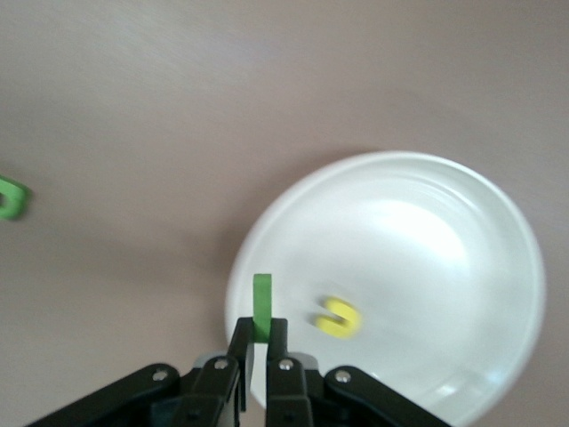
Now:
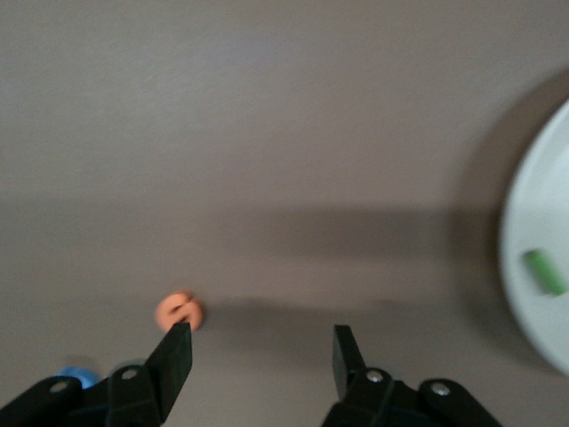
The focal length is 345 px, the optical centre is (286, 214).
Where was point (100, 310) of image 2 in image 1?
out of view
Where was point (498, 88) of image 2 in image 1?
[290, 142]
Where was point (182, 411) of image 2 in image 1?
out of view
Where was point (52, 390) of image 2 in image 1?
on the gripper
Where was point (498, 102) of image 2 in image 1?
[287, 154]
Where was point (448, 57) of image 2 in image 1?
[257, 98]
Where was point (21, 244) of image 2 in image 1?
out of view
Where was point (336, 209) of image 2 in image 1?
[117, 193]
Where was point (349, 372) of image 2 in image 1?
on the gripper
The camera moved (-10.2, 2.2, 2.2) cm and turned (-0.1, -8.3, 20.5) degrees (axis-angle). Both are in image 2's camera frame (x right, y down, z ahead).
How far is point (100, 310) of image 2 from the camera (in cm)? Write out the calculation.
Match in image 1: out of view, so can't triangulate
Depth by eye: about 21.8 cm
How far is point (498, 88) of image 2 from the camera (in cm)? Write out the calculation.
Match in image 1: (290, 142)
Lens distortion: small
With the camera's turn undone = (290, 142) rotated by (0.1, 8.3, -20.5) degrees = (313, 135)
Parallax in x = 313 - 498 = -185 px
Pixels from centre = 313 - 286 = 27 px
Depth = (focal length * move right - pixels from centre * move ahead) / parallax = (345 * (-10.2) - 27 * 2.2) / (-185) = (-3519 - 59.4) / (-185) = -3578.4 / (-185) = 19.3 cm
